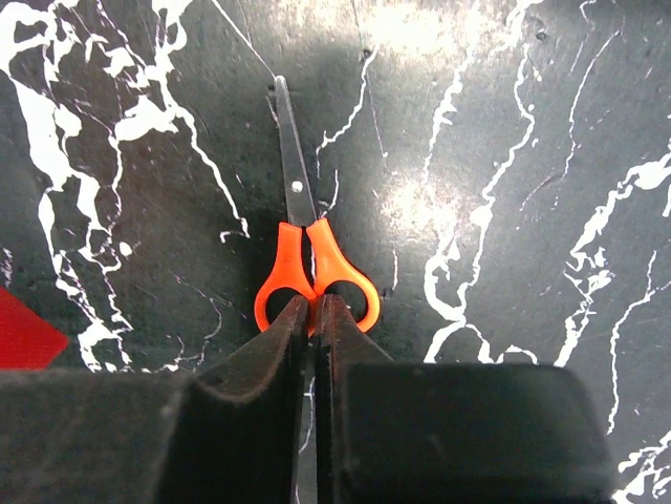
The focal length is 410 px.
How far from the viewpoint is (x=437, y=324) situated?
0.514 feet

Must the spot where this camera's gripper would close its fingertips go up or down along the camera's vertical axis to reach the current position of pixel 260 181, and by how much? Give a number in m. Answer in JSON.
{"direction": "up", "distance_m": 0.041}

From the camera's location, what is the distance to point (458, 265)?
147 millimetres

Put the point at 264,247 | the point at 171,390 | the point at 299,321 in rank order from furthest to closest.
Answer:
the point at 264,247 → the point at 299,321 → the point at 171,390

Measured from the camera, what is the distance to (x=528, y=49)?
11.9 cm

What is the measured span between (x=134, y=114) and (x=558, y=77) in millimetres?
128

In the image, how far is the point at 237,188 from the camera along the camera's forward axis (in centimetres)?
13.4

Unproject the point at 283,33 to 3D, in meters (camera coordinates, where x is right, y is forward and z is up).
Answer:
(-0.015, 0.116, 0.063)

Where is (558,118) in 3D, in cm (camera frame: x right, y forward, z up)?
(6.9, 12.7, 4.3)

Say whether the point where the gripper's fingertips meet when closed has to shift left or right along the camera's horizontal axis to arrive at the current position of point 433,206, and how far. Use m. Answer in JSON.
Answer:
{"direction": "right", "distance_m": 0.041}

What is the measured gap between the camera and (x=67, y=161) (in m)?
0.130

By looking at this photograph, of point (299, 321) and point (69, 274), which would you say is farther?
point (69, 274)

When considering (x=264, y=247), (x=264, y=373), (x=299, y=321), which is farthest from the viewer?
(x=264, y=247)

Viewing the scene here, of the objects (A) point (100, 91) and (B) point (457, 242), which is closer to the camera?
(A) point (100, 91)

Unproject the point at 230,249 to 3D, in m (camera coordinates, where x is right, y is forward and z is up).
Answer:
(-0.037, 0.143, 0.002)

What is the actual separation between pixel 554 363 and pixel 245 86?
154 mm

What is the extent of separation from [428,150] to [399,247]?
0.034m

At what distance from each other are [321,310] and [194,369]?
6.5cm

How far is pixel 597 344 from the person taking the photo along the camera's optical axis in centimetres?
16.2

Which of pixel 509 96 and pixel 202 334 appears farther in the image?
pixel 202 334

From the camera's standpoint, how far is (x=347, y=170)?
0.132 m

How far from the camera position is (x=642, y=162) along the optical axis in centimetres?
13.3

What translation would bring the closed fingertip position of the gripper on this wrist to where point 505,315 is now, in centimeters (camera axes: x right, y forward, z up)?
(7.2, 0.6, -0.6)

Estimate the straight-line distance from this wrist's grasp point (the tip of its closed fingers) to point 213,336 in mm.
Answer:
42

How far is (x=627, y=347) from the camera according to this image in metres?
0.162

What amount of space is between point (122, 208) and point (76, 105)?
33 millimetres

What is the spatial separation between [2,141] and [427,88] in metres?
0.132
